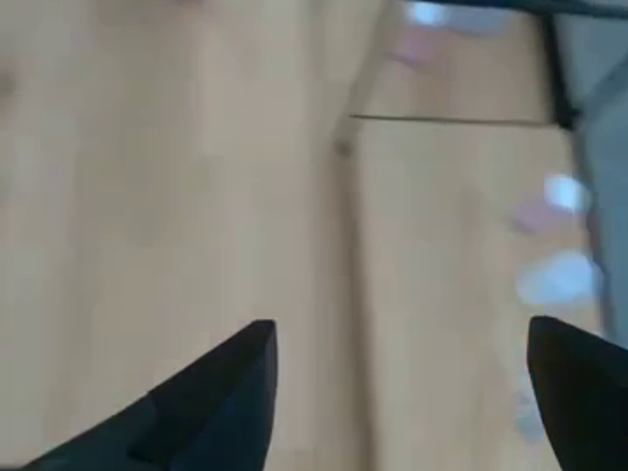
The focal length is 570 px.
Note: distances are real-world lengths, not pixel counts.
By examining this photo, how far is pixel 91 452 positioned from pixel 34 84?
48.8 centimetres

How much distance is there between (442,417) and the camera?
0.40 metres

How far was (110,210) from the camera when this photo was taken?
45.6cm

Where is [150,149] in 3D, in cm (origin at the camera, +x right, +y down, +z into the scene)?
(-13.5, -7.1, 47.7)

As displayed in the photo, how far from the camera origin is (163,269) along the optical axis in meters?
0.45

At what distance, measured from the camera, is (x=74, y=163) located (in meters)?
0.46

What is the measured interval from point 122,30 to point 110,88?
5.8 cm

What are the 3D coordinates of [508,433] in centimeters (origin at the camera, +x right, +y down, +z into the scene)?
(14.4, 14.6, 40.5)

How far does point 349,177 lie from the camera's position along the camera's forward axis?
0.50 metres

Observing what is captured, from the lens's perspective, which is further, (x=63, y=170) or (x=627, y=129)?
(x=627, y=129)

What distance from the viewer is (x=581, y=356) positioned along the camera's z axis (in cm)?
8.4

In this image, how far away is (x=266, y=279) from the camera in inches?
18.04

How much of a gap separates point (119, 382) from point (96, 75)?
256 mm

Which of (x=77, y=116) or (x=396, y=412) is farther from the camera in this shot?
(x=77, y=116)

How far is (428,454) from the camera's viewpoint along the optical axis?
392 millimetres

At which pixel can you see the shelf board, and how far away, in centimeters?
(454,290), 43.3 centimeters

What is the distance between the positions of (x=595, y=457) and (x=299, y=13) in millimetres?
525

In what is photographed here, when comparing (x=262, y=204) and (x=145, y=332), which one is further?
(x=262, y=204)
